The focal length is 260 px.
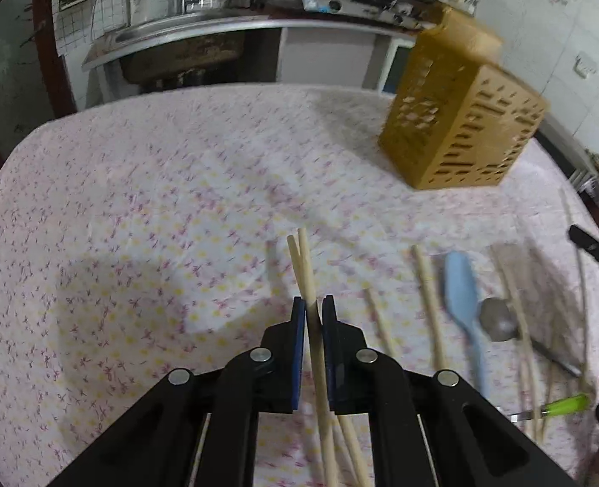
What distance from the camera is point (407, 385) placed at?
6.0cm

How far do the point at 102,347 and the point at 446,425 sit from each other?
0.167 m

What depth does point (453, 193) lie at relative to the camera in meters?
0.226

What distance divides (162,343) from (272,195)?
0.123 metres

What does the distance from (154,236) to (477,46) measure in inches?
13.01

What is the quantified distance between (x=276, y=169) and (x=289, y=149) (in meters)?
0.031

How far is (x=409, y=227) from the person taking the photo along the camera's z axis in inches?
7.48

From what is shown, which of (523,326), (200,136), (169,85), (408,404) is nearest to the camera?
(408,404)

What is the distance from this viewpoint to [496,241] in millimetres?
197

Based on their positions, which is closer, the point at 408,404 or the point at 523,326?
the point at 408,404

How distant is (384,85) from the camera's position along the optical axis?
114.1 centimetres

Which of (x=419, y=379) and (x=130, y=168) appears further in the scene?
(x=130, y=168)

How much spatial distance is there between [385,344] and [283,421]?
71mm

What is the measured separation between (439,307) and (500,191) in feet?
0.666

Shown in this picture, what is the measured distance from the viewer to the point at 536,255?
19.6 centimetres

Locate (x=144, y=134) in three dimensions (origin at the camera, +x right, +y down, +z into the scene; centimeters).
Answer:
(-15.9, -10.9, 21.7)

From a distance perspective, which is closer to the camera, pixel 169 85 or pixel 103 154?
pixel 103 154

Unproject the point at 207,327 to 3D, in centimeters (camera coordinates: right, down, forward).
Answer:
(-5.1, 4.6, 13.4)

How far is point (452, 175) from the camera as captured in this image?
0.213 metres

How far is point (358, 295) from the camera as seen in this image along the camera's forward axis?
0.509 ft

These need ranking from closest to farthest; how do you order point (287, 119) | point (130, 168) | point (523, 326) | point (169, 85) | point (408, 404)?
1. point (408, 404)
2. point (523, 326)
3. point (130, 168)
4. point (287, 119)
5. point (169, 85)

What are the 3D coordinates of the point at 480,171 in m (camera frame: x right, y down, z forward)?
(0.188, -0.075, 0.219)

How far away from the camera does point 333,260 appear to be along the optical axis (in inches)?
6.53
